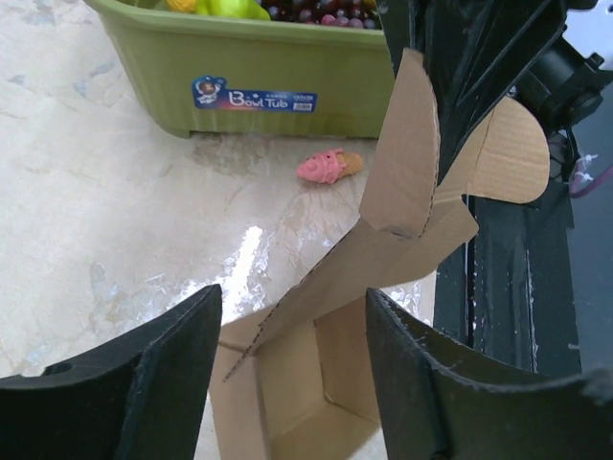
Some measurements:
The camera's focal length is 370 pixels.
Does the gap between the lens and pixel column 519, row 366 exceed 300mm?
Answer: yes
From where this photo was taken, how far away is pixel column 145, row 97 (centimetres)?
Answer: 37.3cm
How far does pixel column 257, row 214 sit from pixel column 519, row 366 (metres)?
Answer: 0.304m
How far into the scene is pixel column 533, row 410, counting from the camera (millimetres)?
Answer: 43mm
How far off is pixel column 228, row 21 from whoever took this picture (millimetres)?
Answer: 281mm
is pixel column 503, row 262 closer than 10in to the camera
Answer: no
